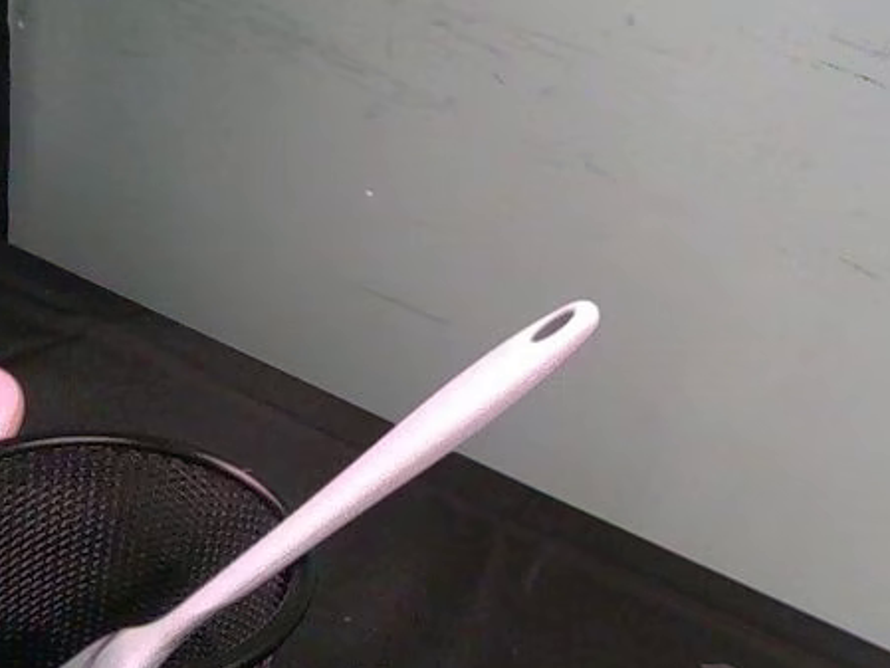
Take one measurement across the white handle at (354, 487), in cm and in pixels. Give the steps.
Real span ≈ 12.9 cm
Opposite edges: (162, 632), (595, 307)
Span in pixels = √((595 - 162)² + (632 - 307)²) = 541 px
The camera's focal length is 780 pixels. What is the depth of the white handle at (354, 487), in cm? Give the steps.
Distance = focal length · real span / span in pixels = 780 · 12.9 / 541 = 18.6 cm
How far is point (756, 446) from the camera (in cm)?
71.5
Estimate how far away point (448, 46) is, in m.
0.668
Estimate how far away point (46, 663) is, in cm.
21.7
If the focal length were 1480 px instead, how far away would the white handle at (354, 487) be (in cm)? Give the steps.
Distance = focal length · real span / span in pixels = 1480 · 12.9 / 541 = 35.3 cm
